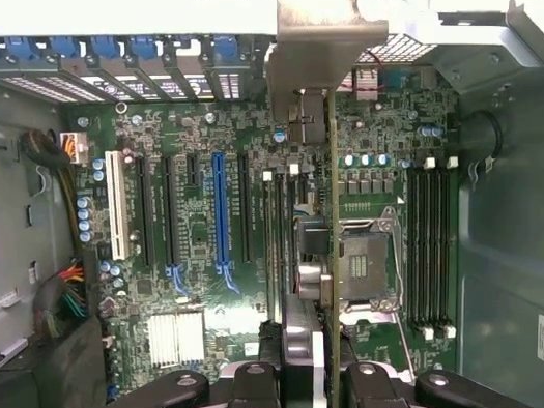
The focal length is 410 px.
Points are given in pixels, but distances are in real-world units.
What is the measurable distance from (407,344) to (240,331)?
0.490ft

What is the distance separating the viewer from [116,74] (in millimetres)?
243

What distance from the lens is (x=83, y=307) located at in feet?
1.03

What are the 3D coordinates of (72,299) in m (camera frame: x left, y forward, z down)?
(0.148, 0.303, 0.071)

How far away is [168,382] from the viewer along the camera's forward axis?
0.323 feet

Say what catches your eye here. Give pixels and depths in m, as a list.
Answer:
- CPU socket (363, 264): 0.350 m

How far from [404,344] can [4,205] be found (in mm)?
323

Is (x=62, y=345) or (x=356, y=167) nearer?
(x=62, y=345)

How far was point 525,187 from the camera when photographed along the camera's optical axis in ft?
0.86

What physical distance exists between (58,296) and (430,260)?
0.971 ft

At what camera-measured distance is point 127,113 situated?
331 mm

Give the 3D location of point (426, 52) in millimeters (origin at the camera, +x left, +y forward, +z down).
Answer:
(-105, 274, -103)

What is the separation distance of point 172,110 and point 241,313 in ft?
0.58

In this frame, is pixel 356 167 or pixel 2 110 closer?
pixel 2 110

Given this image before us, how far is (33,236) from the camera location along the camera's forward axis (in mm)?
281

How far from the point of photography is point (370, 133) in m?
0.34

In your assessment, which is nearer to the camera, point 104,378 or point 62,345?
point 62,345

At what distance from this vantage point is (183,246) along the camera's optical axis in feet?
1.12
